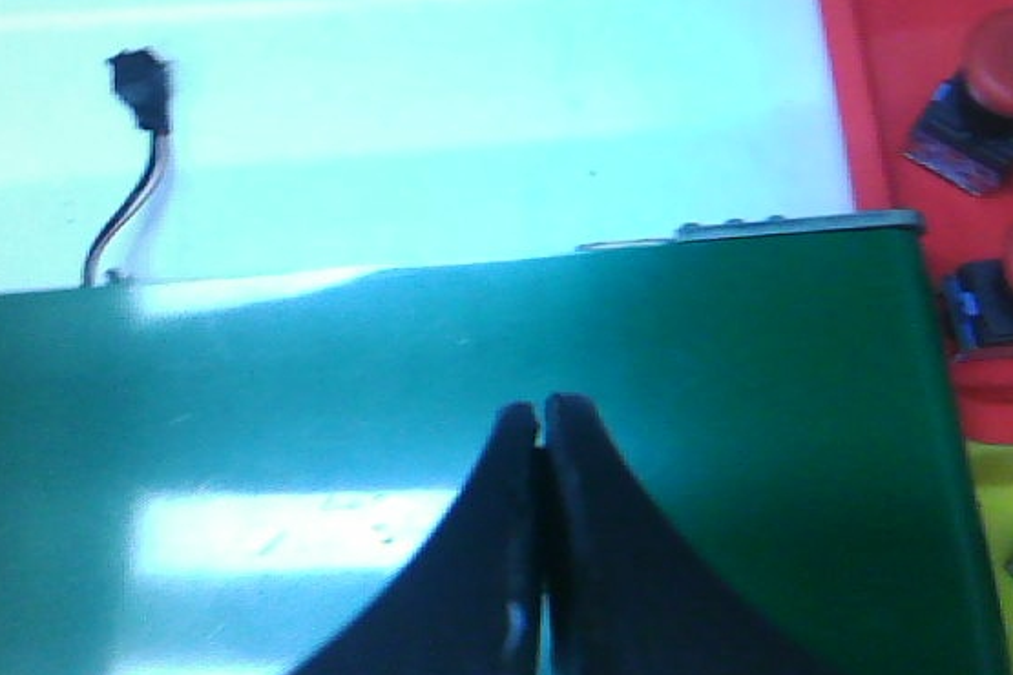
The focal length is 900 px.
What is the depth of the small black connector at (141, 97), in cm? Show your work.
Real span ~ 3.4 cm
Endpoints: (137, 52), (145, 128)
Apparent span = sqrt((145 - 137)**2 + (128 - 52)**2) = 76 px
Distance from the camera = focal length * real span / apparent span = 900 * 3.4 / 76 = 40.3 cm
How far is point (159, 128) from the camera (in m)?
0.397
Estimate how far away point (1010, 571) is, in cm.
30.6
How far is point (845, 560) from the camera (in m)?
0.256
